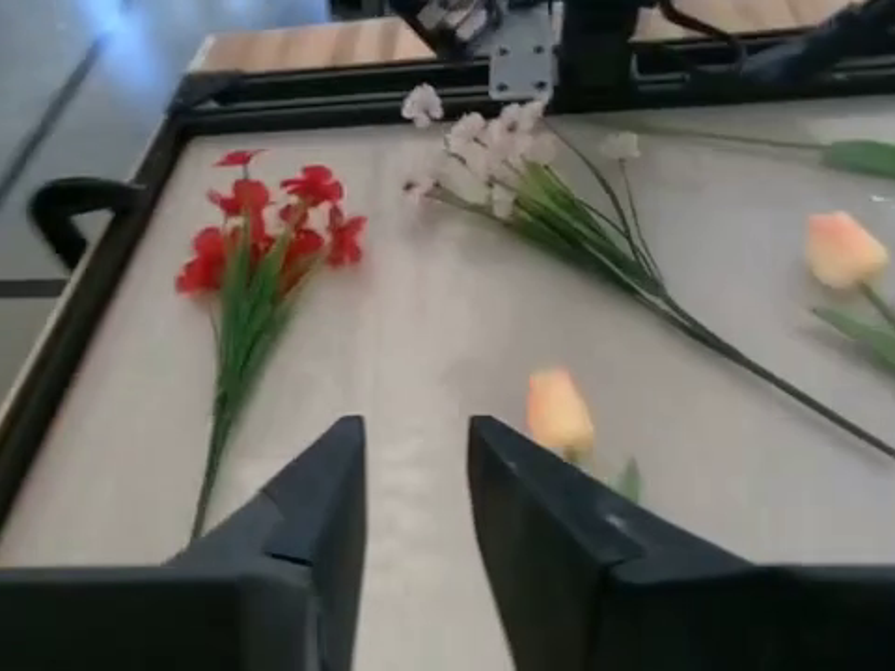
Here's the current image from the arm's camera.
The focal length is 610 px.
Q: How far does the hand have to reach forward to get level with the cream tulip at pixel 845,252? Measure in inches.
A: 10.1 in
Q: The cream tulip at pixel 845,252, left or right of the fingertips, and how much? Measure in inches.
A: 10.9 in right
